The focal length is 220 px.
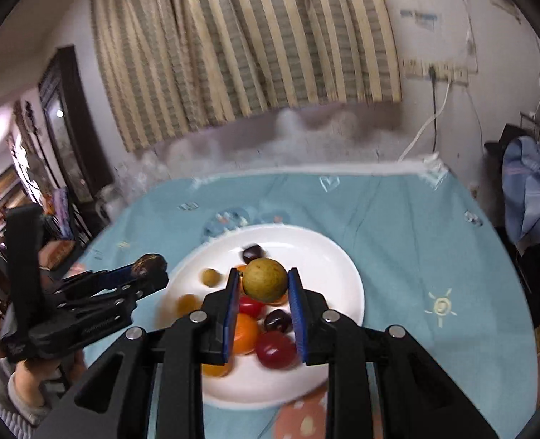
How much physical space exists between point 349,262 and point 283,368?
0.462ft

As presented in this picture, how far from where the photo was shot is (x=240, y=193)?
488 mm

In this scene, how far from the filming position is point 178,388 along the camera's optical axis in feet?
0.13

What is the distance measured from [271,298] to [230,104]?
2.623ft

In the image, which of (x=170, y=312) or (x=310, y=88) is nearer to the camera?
(x=170, y=312)

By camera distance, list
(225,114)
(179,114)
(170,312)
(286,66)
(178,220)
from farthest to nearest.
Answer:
(179,114), (225,114), (286,66), (178,220), (170,312)

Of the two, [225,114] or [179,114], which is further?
[179,114]

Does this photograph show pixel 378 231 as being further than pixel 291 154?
No

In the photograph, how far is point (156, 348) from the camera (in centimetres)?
5.8

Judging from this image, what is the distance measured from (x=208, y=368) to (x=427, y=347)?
0.23m

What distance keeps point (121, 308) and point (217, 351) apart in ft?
0.35

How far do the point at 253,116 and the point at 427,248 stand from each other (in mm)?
893

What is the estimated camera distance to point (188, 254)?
14.46 inches

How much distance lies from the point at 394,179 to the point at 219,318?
437 millimetres

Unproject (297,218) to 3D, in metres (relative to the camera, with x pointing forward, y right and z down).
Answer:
(0.366, 0.047, -0.002)

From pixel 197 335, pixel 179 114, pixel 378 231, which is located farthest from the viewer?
pixel 179 114

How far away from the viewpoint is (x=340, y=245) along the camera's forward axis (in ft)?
0.99

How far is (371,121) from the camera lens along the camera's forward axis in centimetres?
80.1

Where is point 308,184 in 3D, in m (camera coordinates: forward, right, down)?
(0.461, 0.083, -0.075)

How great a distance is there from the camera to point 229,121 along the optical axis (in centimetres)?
78.4

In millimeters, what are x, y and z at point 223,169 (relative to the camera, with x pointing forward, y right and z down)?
(1132, -245, -266)

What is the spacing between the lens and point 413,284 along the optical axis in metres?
0.22

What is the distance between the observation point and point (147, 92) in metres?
0.89
